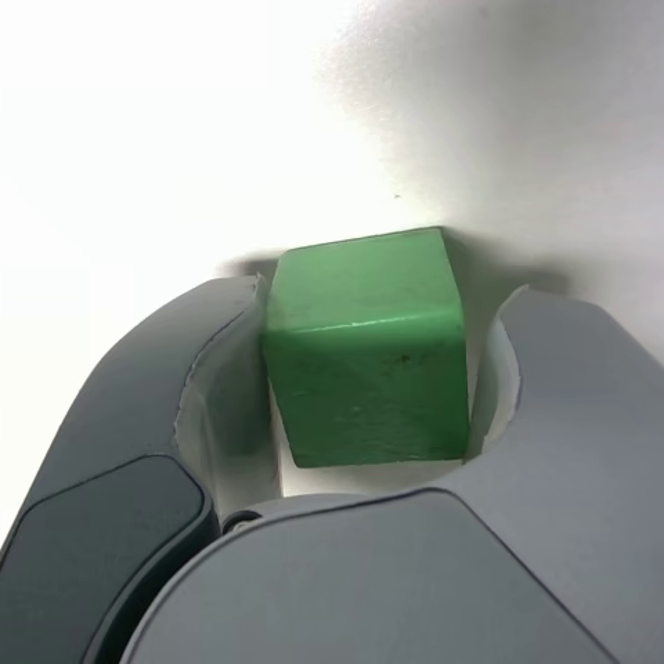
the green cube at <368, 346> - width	3.9 centimeters
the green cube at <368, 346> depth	10.6 centimeters
